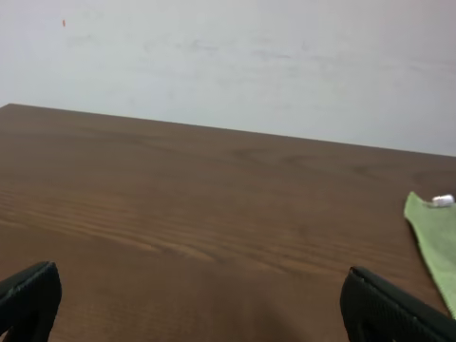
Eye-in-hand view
**remaining TCP advance to the cloth at x=453, y=227? Report lengths in cm.**
24.4

**Does the cloth at x=453, y=227 appear on the left or right relative to the tool tip?**
right

